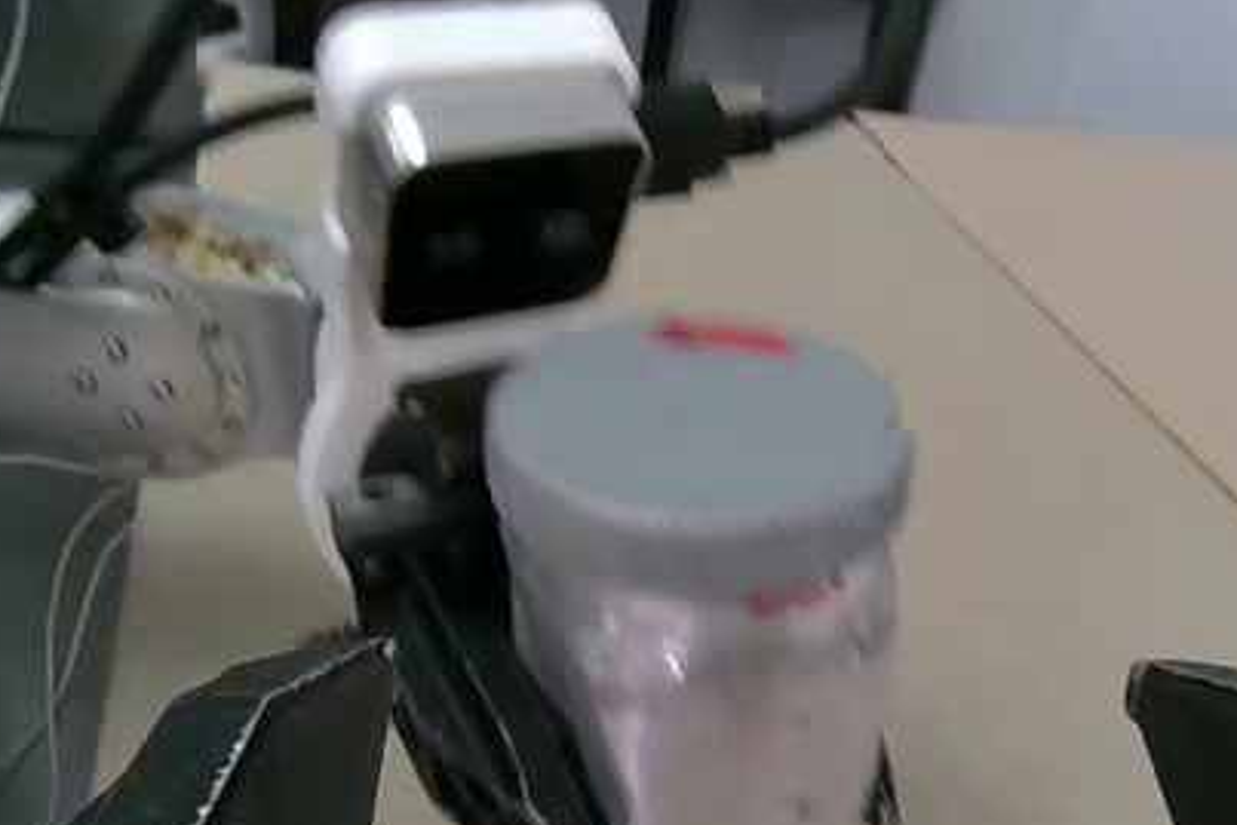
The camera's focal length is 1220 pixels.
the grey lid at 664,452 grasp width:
50 millimeters
